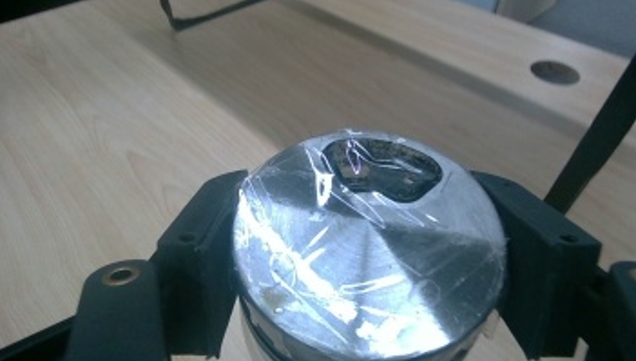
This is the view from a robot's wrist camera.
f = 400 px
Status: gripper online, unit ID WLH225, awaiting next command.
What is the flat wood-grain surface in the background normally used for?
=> It is normally used for working at or putting things on.
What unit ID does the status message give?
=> WLH225
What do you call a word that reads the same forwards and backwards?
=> A palindrome
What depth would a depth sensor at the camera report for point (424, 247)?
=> 3.3 in
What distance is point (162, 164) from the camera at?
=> 13.8 in
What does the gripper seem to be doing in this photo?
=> Gripping a round, metallic-topped object
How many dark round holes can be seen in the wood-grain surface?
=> One
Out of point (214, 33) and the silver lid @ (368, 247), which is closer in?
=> the silver lid @ (368, 247)
